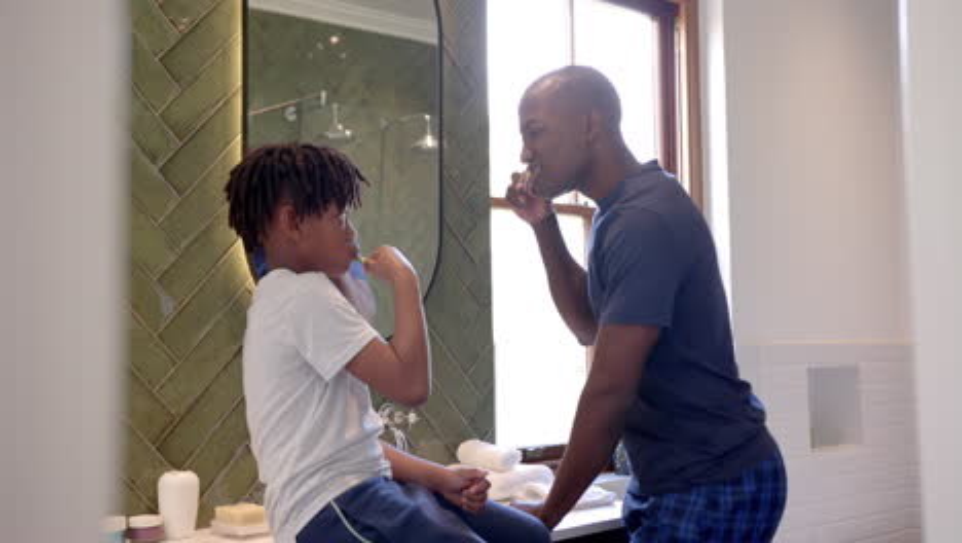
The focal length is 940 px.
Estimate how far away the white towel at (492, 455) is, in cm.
273.6
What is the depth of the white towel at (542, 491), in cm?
273.8
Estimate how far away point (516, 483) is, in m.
2.644
